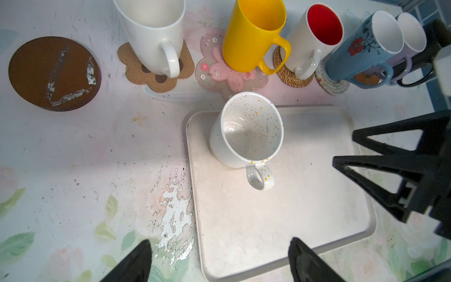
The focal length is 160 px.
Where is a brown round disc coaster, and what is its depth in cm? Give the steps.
Location: (55, 73)
Edges: (54, 36), (54, 111)
Apparent size = 111 - 36 = 75 px
Actual size ≈ 11.1 cm
Distance = focal length × actual size / apparent size = 160 × 11.1 / 75 = 23.7 cm
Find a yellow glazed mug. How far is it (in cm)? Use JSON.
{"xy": [251, 36], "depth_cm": 24.3}
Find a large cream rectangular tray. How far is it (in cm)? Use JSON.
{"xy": [305, 194], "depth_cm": 31.5}
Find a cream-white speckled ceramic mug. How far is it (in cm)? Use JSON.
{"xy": [246, 131], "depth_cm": 29.7}
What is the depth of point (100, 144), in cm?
24.0
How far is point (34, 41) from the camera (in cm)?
23.3
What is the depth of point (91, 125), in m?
0.241
